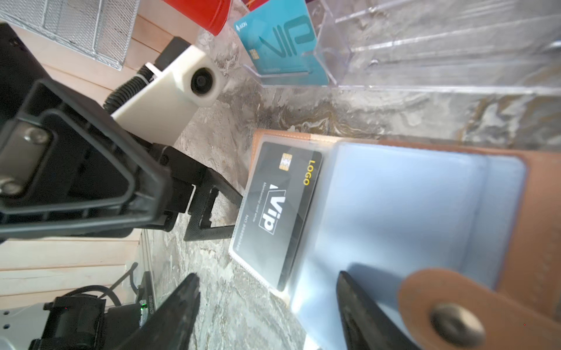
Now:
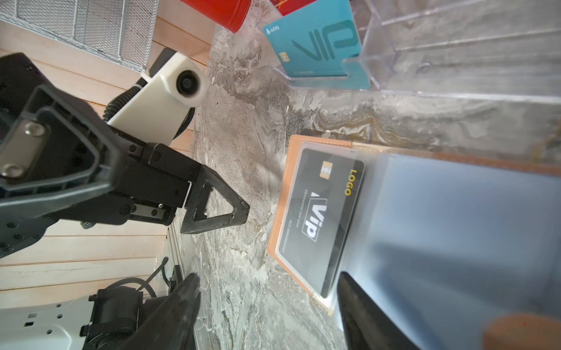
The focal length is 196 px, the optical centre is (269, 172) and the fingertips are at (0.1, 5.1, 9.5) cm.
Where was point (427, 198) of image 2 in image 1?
[372, 182]
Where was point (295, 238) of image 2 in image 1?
[251, 233]
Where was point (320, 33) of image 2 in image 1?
[283, 29]
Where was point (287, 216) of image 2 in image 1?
[244, 211]
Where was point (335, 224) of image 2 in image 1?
[293, 215]
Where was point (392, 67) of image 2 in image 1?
[348, 65]
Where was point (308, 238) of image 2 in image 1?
[265, 232]
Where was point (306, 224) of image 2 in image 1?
[264, 218]
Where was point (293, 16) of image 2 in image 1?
[258, 12]
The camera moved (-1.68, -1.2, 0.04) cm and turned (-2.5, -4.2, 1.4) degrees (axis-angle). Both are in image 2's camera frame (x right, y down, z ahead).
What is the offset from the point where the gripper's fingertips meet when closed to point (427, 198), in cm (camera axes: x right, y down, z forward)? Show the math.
In image 1: (372, 182)
Lens distortion: small
Corrected for the turn = (372, 182) rotated by (2.5, 4.2, -1.4) degrees = (391, 171)
Parallax in x = 391 − 427 = -36 px
Pixels from centre = 391 − 269 = 122 px
Depth = (focal length × move right − pixels from centre × move ahead) / parallax = (196 × (-1.68) − 122 × 0.04) / (-36) = (-329.28 − 4.88) / (-36) = -334.16 / (-36) = 9.3 cm
Right of the camera = (x − centre x) × depth / focal length = (427 − 269) × 9.3 / 196 = 7.5 cm
Down from the camera = (y − centre y) × depth / focal length = (198 − 172) × 9.3 / 196 = 1.2 cm
From the fingertips = (right, down, depth) − fingertips = (7.5, 1.2, 9.3) − (0.1, 5.1, 9.5) = (7.4, -3.9, -0.2) cm
Between the fingers? no
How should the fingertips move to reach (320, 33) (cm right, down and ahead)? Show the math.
In image 1: (283, 29)
Lens distortion: small
Corrected for the turn = (283, 29) rotated by (2.5, 4.2, -1.4) degrees = (295, 14)
Parallax in x = 295 − 320 = -25 px
Pixels from centre = 295 − 269 = 26 px
Depth = (focal length × move right − pixels from centre × move ahead) / parallax = (196 × (-1.68) − 26 × 0.04) / (-25) = (-329.28 − 1.04) / (-25) = -330.32 / (-25) = 13.2 cm
Right of the camera ≈ 3.5 cm
Down from the camera ≈ -8.7 cm
From the fingertips = (right, down, depth) − fingertips = (3.5, -8.7, 13.2) − (0.1, 5.1, 9.5) = (3.4, -13.8, 3.7) cm
Between the fingers? no
